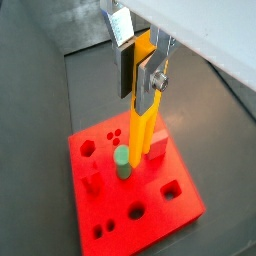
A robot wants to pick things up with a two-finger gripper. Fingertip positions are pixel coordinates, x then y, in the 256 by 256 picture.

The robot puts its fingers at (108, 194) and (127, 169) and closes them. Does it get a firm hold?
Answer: No

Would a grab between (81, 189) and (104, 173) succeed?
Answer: Yes

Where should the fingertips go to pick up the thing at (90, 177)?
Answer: [[83, 193], [103, 168]]

